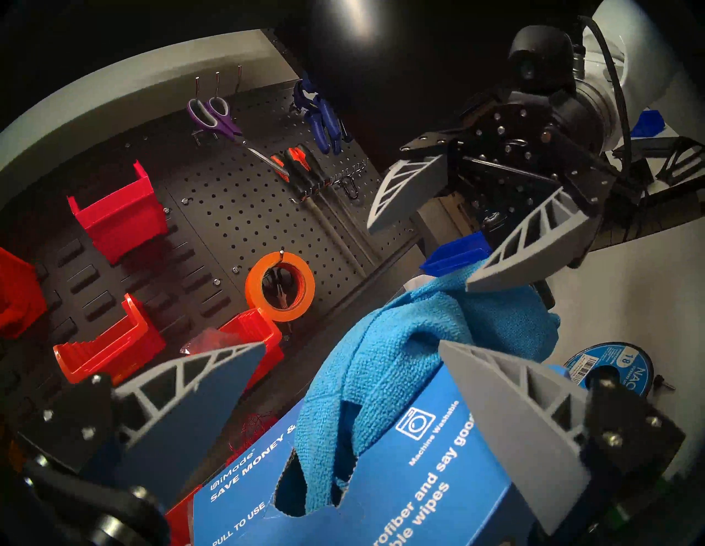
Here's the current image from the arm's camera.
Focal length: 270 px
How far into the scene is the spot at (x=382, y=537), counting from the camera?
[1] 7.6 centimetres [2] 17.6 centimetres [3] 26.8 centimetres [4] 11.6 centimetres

1

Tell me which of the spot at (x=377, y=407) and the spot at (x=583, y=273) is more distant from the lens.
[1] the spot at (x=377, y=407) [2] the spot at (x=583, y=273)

2

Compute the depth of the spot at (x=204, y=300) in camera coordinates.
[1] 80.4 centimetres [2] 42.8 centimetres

2

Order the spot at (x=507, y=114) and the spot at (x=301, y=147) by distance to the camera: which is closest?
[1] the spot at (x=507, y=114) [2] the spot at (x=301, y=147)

1

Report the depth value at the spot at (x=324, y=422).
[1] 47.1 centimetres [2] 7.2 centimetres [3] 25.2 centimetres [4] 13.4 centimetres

4

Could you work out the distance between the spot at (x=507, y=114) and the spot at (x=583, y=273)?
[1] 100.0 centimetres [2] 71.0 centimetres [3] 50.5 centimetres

3

